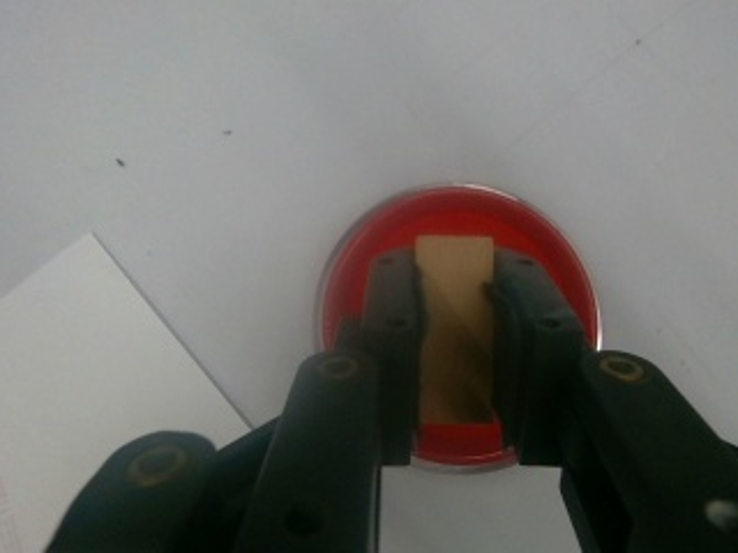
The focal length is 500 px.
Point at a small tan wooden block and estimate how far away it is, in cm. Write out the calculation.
Location: (453, 259)
Edges: (454, 238), (454, 422)
Size in pixels = 422 - 238 = 184 px
True size ≈ 3.5 cm
Distance = focal length × true size / size in pixels = 500 × 3.5 / 184 = 9.5 cm
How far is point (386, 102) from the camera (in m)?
0.162
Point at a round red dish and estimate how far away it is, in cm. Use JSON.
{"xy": [460, 210], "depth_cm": 14.3}
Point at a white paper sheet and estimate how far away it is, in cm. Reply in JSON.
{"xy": [65, 374], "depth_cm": 13.8}
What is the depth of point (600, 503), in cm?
6.5
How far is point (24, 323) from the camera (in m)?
0.140
